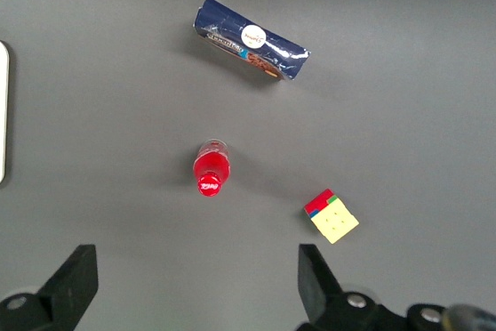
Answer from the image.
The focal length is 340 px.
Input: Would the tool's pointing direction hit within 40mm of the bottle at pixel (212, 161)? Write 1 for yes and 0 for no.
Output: 1
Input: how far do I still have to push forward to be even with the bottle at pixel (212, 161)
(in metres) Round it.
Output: Approximately 0.30m
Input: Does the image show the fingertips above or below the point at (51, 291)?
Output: Above
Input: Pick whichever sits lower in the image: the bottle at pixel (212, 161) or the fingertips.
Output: The fingertips
